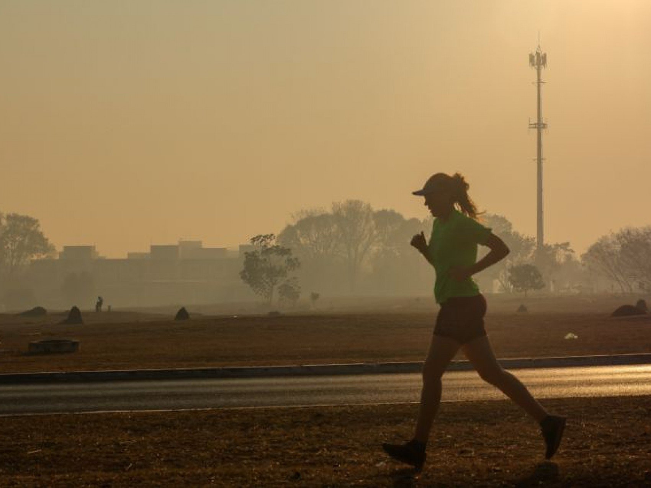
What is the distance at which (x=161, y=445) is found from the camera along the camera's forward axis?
10013 millimetres

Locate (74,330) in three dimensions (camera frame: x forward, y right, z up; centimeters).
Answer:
(4454, -962, -332)

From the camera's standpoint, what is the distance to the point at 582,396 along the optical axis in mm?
13787

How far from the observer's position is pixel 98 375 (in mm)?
19169

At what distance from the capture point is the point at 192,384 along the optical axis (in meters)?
17.7

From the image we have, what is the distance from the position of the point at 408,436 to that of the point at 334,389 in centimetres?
596

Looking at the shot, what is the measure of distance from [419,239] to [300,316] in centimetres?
3977

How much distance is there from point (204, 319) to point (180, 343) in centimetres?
1866

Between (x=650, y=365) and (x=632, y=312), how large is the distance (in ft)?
88.9

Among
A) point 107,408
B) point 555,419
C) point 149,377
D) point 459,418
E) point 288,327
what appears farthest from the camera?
point 288,327

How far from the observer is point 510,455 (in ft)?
29.3

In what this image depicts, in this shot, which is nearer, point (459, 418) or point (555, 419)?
point (555, 419)

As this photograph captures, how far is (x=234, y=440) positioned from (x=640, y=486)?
3981 mm

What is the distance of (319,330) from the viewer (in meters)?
39.7

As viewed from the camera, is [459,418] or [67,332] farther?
[67,332]

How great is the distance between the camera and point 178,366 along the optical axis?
874 inches

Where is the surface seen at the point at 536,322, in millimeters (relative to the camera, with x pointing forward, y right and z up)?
(43698, 8012, -2979)

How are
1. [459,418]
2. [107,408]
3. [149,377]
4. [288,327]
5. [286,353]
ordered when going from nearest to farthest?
[459,418], [107,408], [149,377], [286,353], [288,327]

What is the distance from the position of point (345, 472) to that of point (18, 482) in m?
2.28

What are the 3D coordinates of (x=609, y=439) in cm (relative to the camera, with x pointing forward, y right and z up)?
(962, 237, -163)

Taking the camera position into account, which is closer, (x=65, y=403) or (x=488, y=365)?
(x=488, y=365)

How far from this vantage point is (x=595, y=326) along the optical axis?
123ft

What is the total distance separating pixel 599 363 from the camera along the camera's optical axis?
2081 cm
